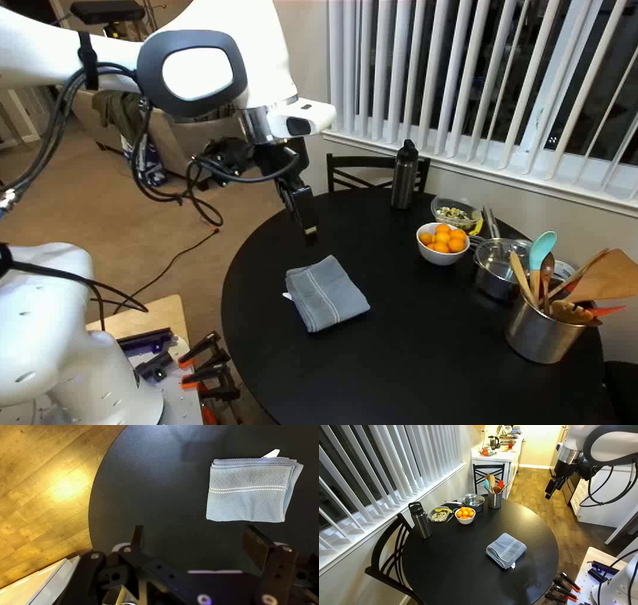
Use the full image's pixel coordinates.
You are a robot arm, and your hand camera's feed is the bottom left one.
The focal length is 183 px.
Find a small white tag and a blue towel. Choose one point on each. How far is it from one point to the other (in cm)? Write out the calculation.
Small white tag: at (272, 453), depth ≈ 46.9 cm
Blue towel: at (245, 497), depth ≈ 50.0 cm
Gap across the image ≈ 12.4 cm
Depth gap = 50.0 - 46.9 = 3.1 cm
Straight-line distance = √(gap across the image² + depth gap²) = √(12.4² + 3.1²) = 12.8 cm
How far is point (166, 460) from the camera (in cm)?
51.7
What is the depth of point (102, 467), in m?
0.550
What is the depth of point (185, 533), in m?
0.623
